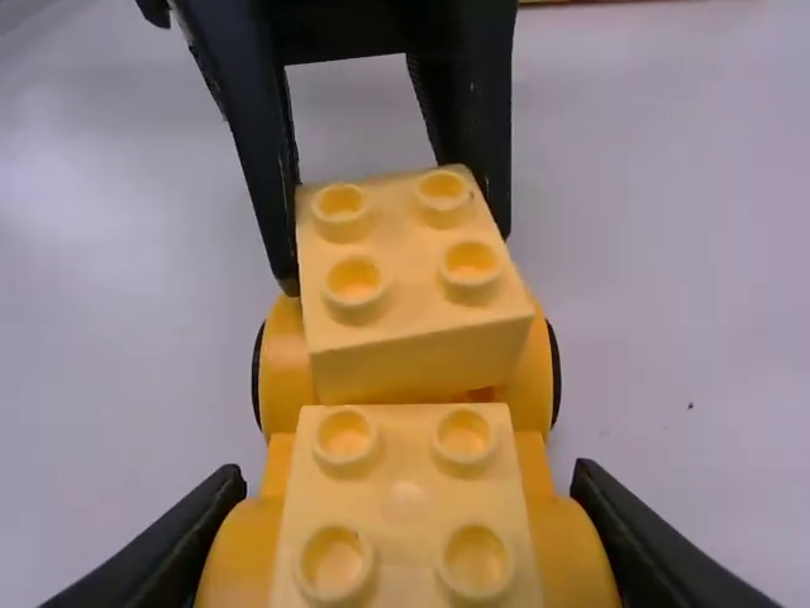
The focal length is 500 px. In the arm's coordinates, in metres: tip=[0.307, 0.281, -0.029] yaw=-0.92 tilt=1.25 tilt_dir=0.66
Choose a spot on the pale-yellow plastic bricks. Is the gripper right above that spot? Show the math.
Pale-yellow plastic bricks: pixel (408, 500)
Spot straight below the gripper: (410, 492)
Error right in the image ≈ 0.001 m
Error up in the image ≈ -0.013 m
Image right, in the arm's axes = (cos(yaw), sin(yaw)) = (cos(-0.92), sin(-0.92)) = (0.606, -0.796)
Image up, in the arm's axes = (-sin(yaw), cos(yaw)) = (0.796, 0.606)
Move = error right × image right + error up × image up = 0.001 × (0.606, -0.796) + (-0.013) × (0.796, 0.606) = (-0.010, -0.009) m
New position = tip + move = (0.307, 0.281) + (-0.010, -0.009) = (0.297, 0.272) m
Length of the move = √((-0.010)² + (-0.009)²) = 0.013 m
Lined up (within 0.02 m)? 0.013 < 0.02, so yes
